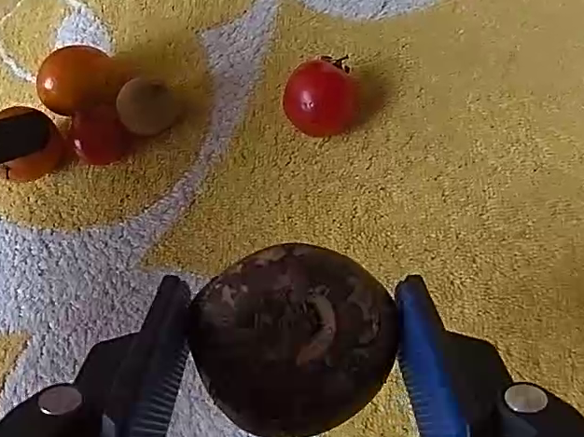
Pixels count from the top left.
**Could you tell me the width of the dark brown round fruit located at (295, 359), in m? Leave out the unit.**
0.042

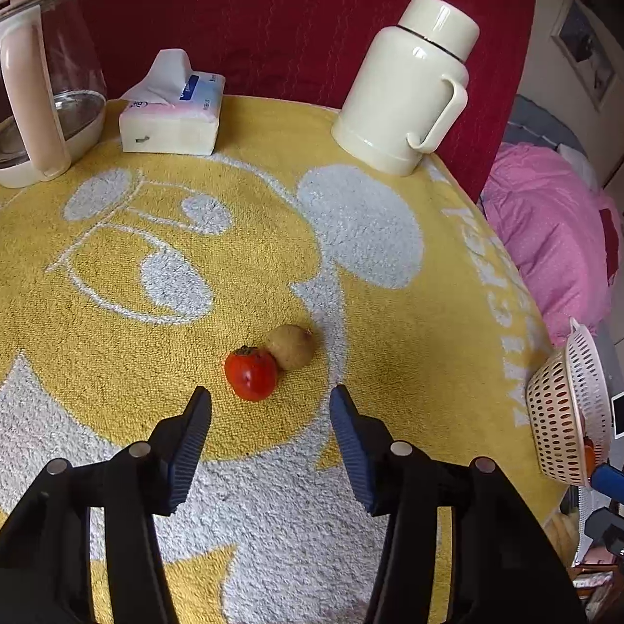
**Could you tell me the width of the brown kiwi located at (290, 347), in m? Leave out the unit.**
0.026

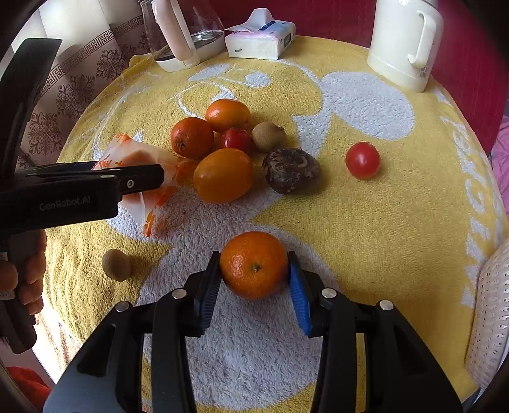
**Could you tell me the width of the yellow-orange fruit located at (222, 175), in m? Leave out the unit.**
0.044

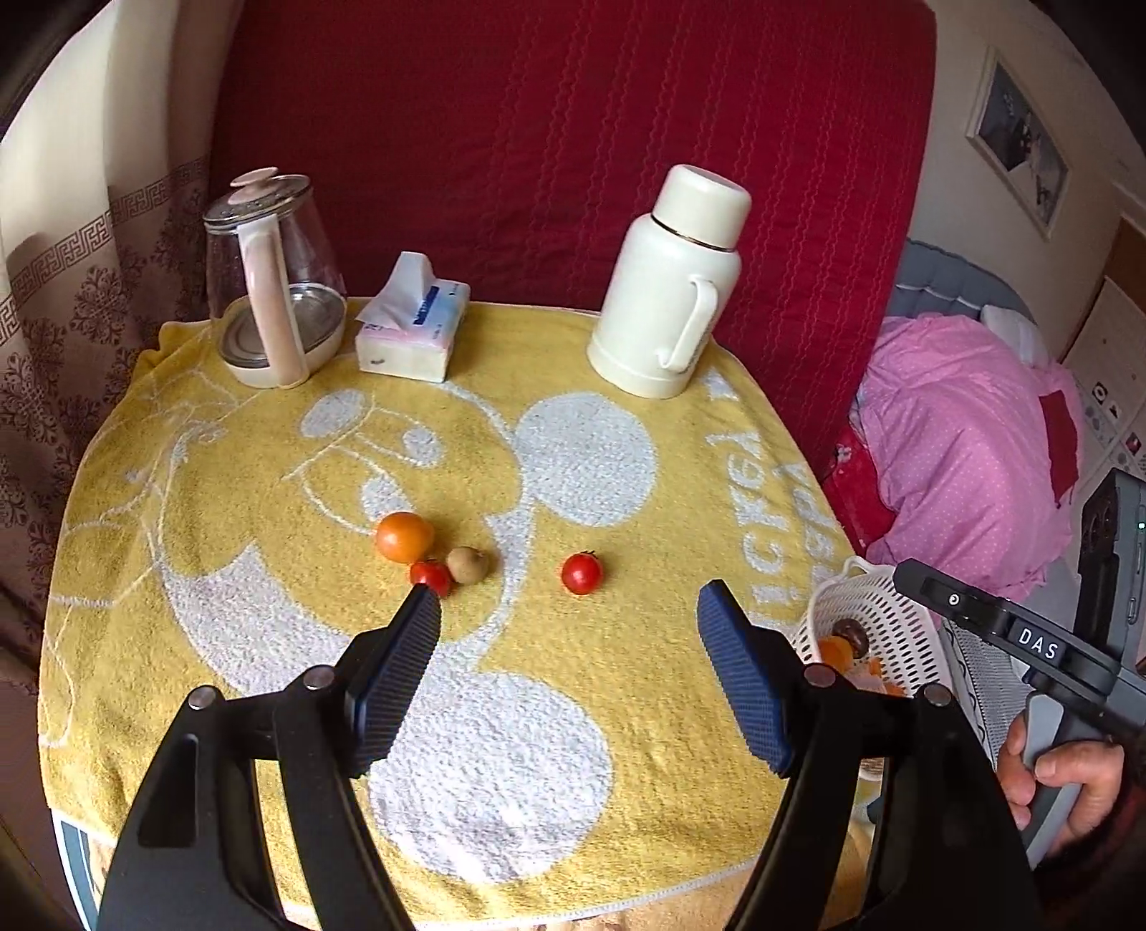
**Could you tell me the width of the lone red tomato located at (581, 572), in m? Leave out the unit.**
0.031

